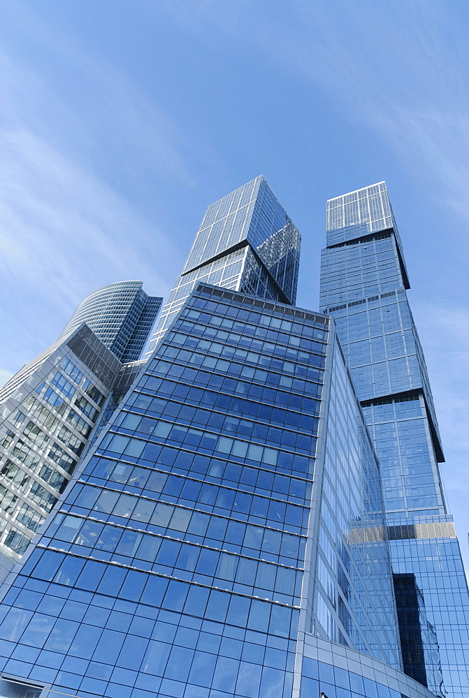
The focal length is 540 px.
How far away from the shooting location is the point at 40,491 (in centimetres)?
7244

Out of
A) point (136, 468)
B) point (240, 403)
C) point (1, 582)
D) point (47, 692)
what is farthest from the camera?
point (240, 403)

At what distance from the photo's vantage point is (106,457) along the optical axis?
5144cm

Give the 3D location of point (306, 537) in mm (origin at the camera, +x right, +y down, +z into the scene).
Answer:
(6529, 17146, 48562)

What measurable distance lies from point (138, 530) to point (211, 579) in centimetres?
741

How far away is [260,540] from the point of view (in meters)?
47.4

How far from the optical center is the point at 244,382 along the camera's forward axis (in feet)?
209

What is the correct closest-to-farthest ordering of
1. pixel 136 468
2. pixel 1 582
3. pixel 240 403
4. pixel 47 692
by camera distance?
pixel 47 692, pixel 1 582, pixel 136 468, pixel 240 403

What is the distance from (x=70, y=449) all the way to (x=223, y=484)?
120 feet

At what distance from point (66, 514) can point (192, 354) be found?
85.7 feet

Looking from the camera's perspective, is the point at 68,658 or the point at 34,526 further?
the point at 34,526

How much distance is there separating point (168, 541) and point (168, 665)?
981 centimetres

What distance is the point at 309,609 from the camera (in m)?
43.4

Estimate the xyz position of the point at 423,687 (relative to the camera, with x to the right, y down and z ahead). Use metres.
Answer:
(16.41, 29.45, 46.56)

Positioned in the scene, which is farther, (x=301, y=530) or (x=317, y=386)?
(x=317, y=386)

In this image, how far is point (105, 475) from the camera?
49.7 m

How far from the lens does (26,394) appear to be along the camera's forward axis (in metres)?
73.7

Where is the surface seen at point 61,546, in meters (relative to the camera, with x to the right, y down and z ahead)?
(-14.02, 16.10, 43.50)

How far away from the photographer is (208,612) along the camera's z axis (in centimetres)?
4100

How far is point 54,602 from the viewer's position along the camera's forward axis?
39312mm

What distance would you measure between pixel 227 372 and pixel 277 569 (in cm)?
2529

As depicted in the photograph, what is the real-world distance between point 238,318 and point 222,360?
10.4 m
